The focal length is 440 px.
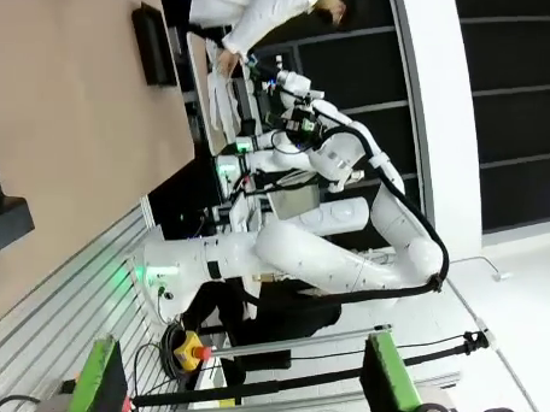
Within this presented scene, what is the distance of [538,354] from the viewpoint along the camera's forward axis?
308.7 centimetres

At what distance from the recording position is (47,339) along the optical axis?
0.60 m

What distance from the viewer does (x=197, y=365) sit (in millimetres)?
1107

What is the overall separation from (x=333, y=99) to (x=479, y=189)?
206.1cm

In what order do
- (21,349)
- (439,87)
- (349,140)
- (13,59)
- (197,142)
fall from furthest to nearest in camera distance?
(439,87)
(197,142)
(349,140)
(21,349)
(13,59)

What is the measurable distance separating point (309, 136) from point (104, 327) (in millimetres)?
683

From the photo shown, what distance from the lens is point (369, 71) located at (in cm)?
479.4

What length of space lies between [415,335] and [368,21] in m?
3.40

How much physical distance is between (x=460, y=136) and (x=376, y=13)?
168.9 centimetres

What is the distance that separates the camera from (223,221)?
2114 mm

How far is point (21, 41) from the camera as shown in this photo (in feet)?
1.37

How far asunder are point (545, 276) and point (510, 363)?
1516 mm

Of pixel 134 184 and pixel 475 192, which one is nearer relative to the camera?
pixel 134 184

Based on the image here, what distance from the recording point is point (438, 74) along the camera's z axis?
177.80 inches

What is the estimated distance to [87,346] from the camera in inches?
28.07

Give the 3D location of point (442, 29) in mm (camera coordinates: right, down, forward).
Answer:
(1871, -1963, 4354)

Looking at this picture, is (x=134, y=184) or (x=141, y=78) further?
(x=141, y=78)

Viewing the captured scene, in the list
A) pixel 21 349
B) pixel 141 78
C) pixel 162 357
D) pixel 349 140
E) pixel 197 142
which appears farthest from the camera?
pixel 197 142

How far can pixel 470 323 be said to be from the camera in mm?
3807

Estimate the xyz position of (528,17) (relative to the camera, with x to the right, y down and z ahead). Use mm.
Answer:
(3075, -2278, 4298)

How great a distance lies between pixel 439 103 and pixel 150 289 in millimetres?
4438

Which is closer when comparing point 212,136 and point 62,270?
point 62,270

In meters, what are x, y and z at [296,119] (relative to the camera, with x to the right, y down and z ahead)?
(0.056, -0.223, 1.115)
